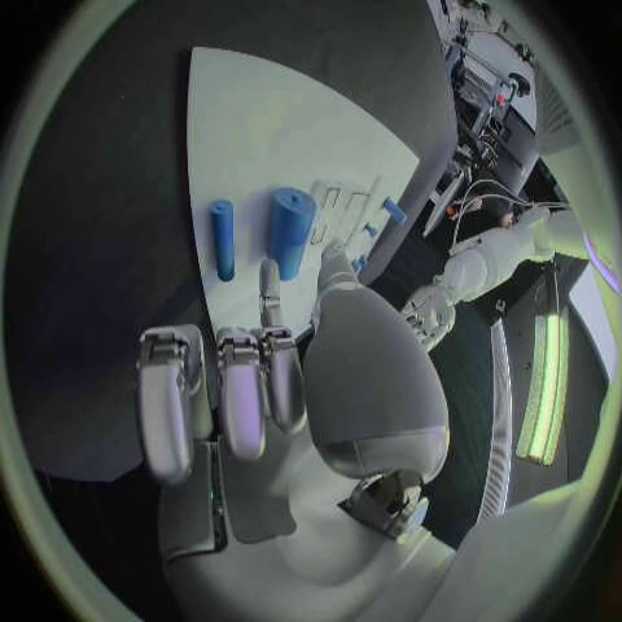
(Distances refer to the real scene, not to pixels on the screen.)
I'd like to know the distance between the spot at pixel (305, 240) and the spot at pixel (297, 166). Looks like 5.0 cm.
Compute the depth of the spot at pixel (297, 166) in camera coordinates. It's 12.2 cm away.
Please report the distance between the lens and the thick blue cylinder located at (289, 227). Around 12.1 cm.
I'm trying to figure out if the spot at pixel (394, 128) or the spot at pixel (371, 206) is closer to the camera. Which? Closer: the spot at pixel (394, 128)
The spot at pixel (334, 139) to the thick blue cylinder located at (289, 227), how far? Just about 8.0 cm.
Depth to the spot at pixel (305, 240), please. Around 13.4 cm.
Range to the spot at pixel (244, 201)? Approximately 11.2 cm.
